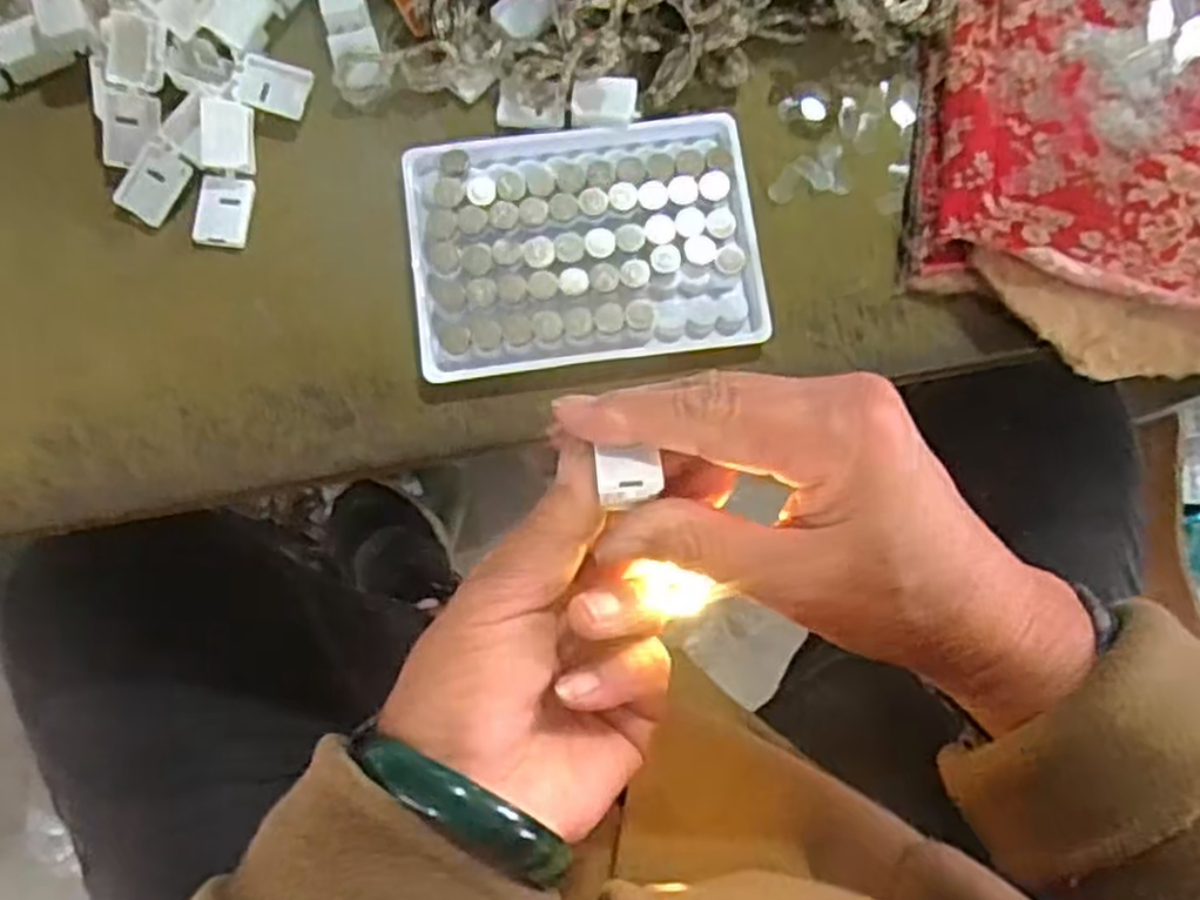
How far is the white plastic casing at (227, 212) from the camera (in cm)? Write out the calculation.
Opposite edges: (230, 176), (216, 248)
Actual size ≈ 2.8 cm
Apparent size = √((230 − 216)² + (248 − 176)²) = 73 px
Focal length ≈ 900 px
Depth = focal length × actual size ÷ apparent size = 900 × 2.8 ÷ 73 = 34.5 cm
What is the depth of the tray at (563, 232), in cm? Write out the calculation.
Opposite edges: (410, 267), (756, 225)
Actual size ≈ 13.1 cm
Apparent size = √((756 − 410)² + (267 − 225)²) = 349 px
Depth = focal length × actual size ÷ apparent size = 900 × 13.1 ÷ 349 = 33.8 cm
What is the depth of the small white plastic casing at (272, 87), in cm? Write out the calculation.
Opposite edges: (234, 74), (309, 98)
Actual size ≈ 3.0 cm
Apparent size = √((309 − 234)² + (98 − 74)²) = 79 px
Depth = focal length × actual size ÷ apparent size = 900 × 3.0 ÷ 79 = 34.2 cm
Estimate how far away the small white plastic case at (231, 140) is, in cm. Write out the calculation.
Opposite edges: (226, 99), (226, 172)
Actual size ≈ 2.7 cm
Apparent size = 172 − 99 = 73 px
Depth = focal length × actual size ÷ apparent size = 900 × 2.7 ÷ 73 = 33.3 cm
